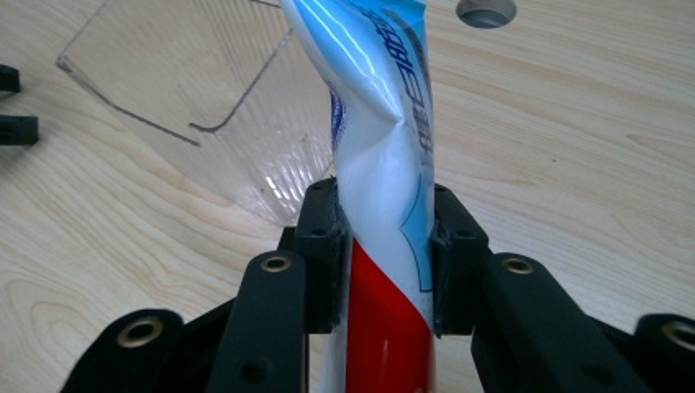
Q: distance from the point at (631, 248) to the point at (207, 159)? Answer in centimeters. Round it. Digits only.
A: 23
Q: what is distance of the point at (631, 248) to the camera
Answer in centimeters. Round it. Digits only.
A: 20
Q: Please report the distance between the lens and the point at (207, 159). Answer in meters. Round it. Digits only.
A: 0.17
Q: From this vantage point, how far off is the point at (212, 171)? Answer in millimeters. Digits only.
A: 190
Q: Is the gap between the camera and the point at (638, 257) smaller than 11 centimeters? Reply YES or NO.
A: NO
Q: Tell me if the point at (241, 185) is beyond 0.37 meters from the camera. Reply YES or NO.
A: NO
